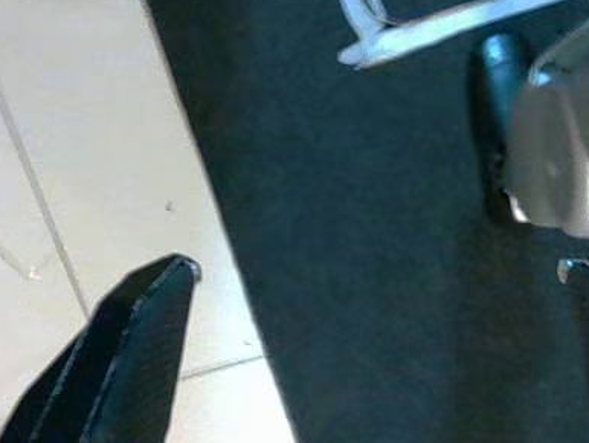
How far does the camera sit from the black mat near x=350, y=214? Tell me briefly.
Depth: 64.2 cm.
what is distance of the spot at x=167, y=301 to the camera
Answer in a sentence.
I'd say 9.9 cm.
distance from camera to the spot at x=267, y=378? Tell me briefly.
Approximately 69.8 cm.
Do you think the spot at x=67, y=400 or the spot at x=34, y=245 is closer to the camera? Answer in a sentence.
The spot at x=67, y=400 is closer.
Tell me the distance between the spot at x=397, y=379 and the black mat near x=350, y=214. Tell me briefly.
About 19.1 cm apart.
